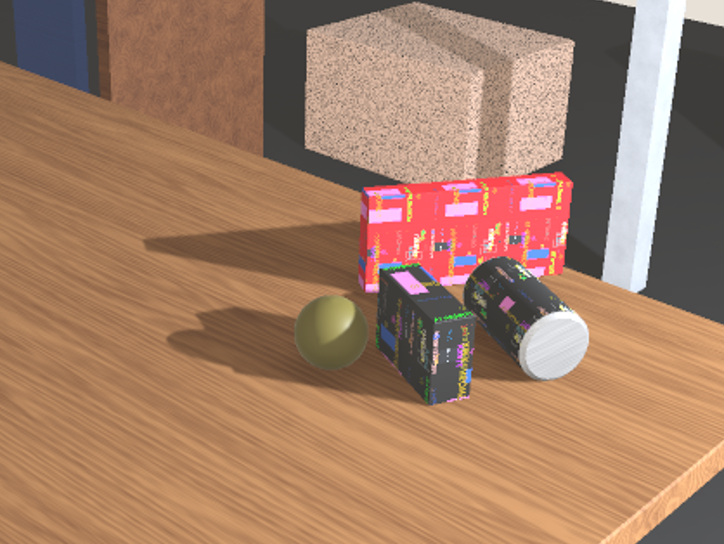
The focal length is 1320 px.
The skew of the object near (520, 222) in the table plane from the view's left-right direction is 16 degrees.
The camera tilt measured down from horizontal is 26 degrees.
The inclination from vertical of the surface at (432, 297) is 90 degrees.
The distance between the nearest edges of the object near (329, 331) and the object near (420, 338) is 1.9 centimeters.
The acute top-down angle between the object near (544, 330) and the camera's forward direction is 22 degrees.
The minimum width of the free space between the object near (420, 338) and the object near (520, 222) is 9.8 centimeters.
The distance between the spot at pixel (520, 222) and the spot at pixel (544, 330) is 20.7 centimeters.
